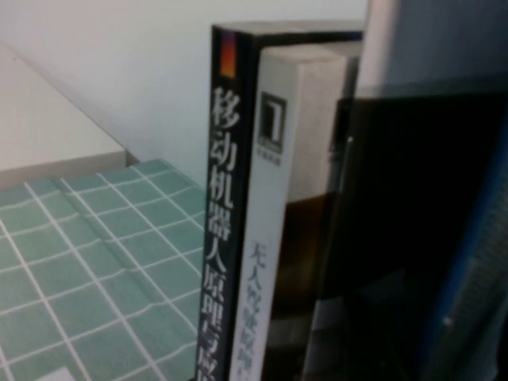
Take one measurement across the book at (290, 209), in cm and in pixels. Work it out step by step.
True size: about 1.9 cm
Edges: (248, 203), (331, 216)
Size in the image = sqrt((331 - 248)^2 + (216 - 203)^2) = 84 px
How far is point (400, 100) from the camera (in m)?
0.093
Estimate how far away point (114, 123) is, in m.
0.717
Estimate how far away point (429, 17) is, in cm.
8.5
